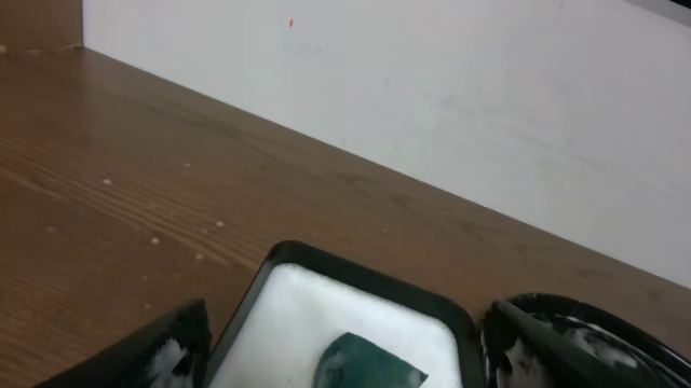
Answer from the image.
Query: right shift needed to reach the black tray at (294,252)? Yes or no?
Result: No
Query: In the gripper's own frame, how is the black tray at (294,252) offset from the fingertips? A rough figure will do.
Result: Left by 2 inches, down by 5 inches, forward by 8 inches
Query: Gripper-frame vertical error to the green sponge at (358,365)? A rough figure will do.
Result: Down by 6 inches
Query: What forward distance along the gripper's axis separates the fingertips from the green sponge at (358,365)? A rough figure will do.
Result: 4 inches
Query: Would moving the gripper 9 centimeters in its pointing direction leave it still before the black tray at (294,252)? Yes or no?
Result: Yes
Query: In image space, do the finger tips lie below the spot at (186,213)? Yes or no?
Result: Yes
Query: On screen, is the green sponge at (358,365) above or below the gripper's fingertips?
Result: Below
